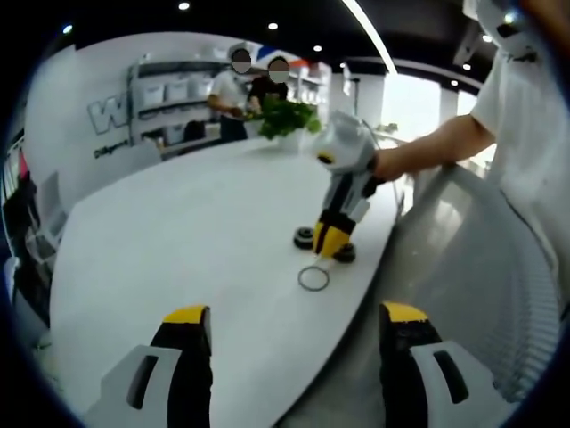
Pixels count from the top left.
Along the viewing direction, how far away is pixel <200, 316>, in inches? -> 3.4 in
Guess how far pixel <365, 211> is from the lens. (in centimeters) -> 23.7 cm
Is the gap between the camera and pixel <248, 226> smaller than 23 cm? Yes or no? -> No
